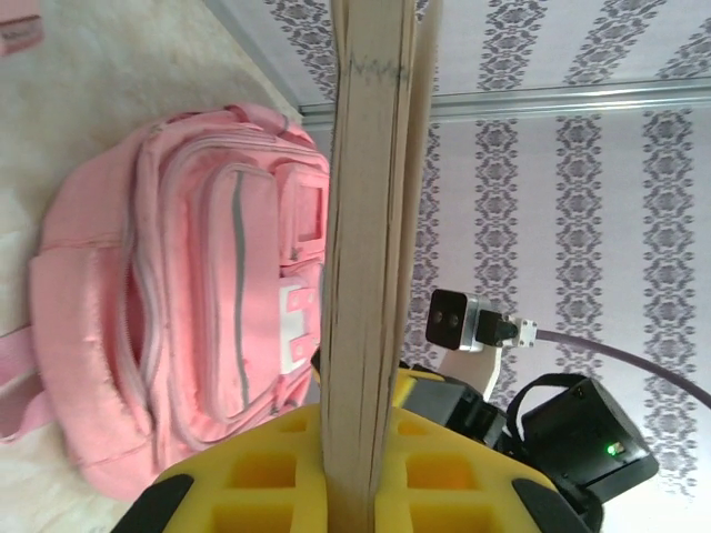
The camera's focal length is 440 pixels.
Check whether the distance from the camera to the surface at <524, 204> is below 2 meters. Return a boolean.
True
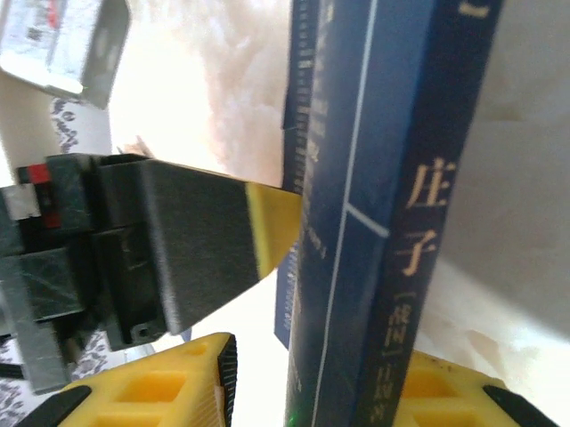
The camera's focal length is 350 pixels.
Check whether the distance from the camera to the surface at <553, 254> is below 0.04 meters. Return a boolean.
False
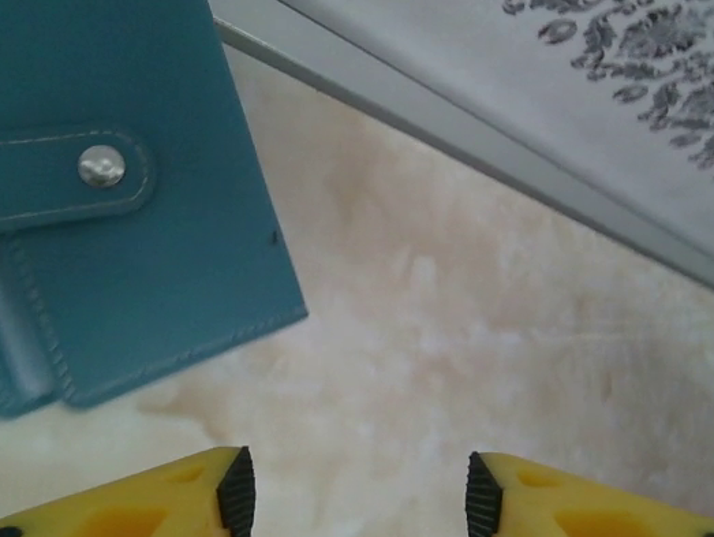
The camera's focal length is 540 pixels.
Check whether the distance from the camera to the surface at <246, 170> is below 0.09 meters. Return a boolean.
False
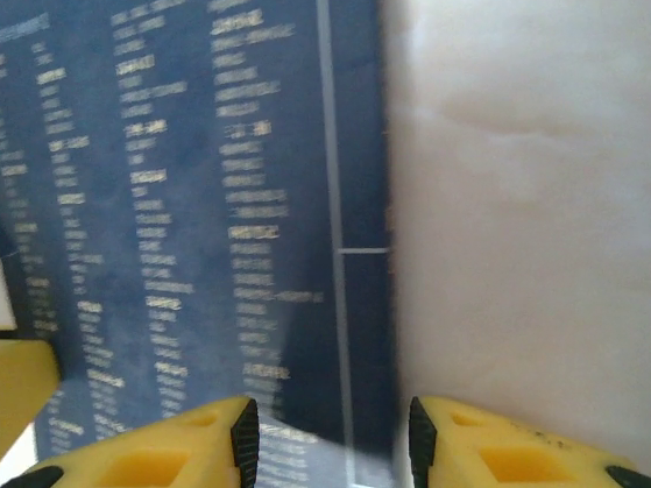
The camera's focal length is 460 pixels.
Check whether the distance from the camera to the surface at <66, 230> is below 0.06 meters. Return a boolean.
False
